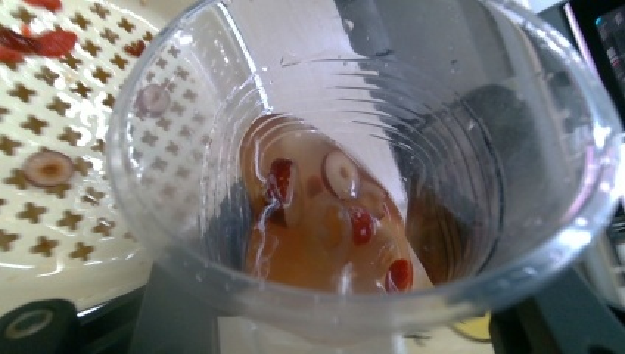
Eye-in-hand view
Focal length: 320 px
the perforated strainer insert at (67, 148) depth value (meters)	0.22
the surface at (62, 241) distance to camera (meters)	0.20
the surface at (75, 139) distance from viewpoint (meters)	0.22
